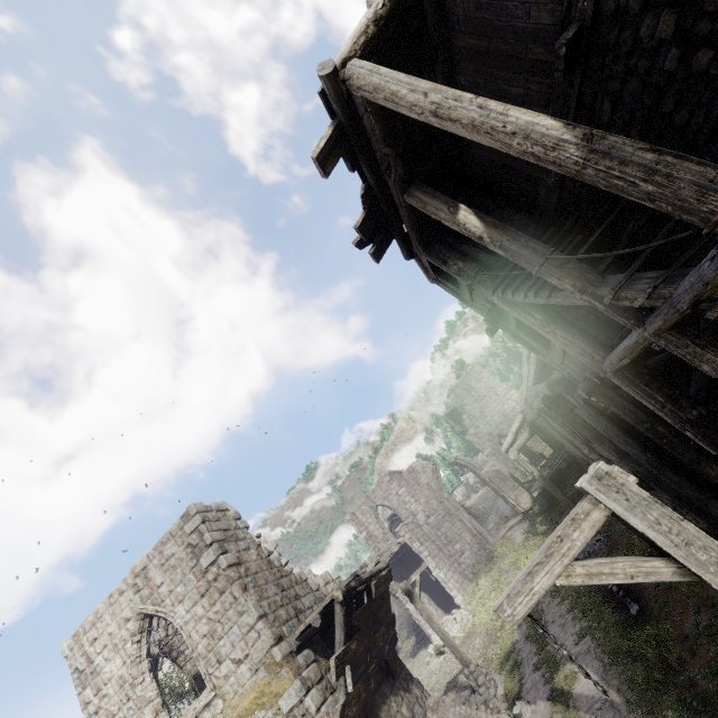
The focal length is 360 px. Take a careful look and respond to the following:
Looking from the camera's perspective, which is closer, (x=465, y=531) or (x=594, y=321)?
(x=594, y=321)

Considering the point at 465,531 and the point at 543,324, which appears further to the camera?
the point at 465,531

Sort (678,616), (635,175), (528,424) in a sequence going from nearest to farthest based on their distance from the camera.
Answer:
(635,175) < (678,616) < (528,424)

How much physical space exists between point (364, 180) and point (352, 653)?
11864 mm

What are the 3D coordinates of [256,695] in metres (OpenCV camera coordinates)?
(-2.61, 8.55, 9.13)

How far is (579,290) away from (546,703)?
12157 millimetres

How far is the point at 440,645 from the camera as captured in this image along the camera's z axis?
21.2m

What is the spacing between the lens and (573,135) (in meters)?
3.53

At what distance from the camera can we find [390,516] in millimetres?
44219

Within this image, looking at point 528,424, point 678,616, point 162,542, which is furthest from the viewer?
point 528,424

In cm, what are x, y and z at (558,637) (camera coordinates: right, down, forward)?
(685, 959, 1234)

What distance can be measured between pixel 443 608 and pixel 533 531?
11613mm

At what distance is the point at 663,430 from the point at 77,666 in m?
17.6

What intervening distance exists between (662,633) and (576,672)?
3.10m

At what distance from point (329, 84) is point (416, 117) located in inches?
63.3

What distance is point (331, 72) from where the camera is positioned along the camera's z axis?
524 centimetres

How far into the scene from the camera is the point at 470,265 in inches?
332

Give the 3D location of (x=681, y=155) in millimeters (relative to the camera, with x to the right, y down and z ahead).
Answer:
(2769, -1748, 3082)

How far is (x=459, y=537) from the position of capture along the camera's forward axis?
3011cm

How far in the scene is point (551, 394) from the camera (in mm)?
9992

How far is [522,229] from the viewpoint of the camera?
846 centimetres

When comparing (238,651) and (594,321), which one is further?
(238,651)

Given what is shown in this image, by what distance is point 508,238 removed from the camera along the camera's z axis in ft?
19.4
